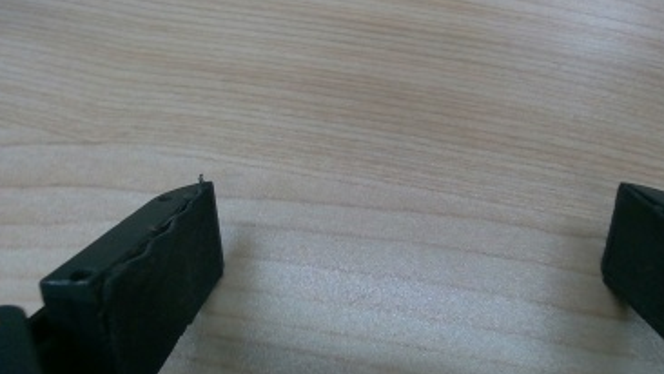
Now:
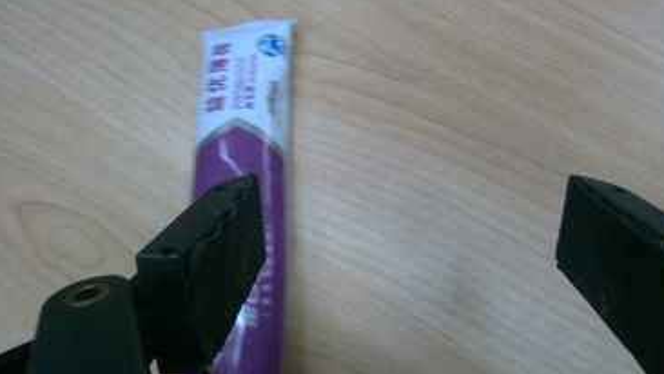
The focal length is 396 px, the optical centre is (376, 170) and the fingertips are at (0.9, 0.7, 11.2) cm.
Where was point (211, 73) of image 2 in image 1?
out of view
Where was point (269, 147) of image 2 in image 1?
out of view
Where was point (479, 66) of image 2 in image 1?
[228, 82]
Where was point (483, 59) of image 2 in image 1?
[232, 70]
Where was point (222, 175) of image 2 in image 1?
out of view
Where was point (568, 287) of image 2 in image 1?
out of view
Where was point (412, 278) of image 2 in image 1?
out of view
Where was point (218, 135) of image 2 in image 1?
out of view
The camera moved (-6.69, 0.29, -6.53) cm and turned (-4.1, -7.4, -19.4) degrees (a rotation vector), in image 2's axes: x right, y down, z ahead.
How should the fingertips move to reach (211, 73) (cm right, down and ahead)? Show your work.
Match in image 1: out of view, so can't triangulate
Depth ≈ 16.5 cm
Right of the camera = (x - centre x) * depth / focal length = (211 - 376) * 16.5 / 396 = -6.9 cm
Down from the camera = (y - centre y) * depth / focal length = (73 - 170) * 16.5 / 396 = -4.0 cm
From the fingertips = (right, down, depth) - fingertips = (-6.9, -4.0, 16.5) - (0.9, 0.7, 11.2) = (-7.8, -4.7, 5.3) cm
Would closing now pinch that exact spot? no
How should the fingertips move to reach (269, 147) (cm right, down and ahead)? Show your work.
Match in image 1: out of view, so can't triangulate
Depth ≈ 15.3 cm
Right of the camera = (x - centre x) * depth / focal length = (269 - 376) * 15.3 / 396 = -4.1 cm
Down from the camera = (y - centre y) * depth / focal length = (147 - 170) * 15.3 / 396 = -0.9 cm
From the fingertips = (right, down, depth) - fingertips = (-4.1, -0.9, 15.3) - (0.9, 0.7, 11.2) = (-5.0, -1.6, 4.1) cm
Would closing now pinch that exact spot? no
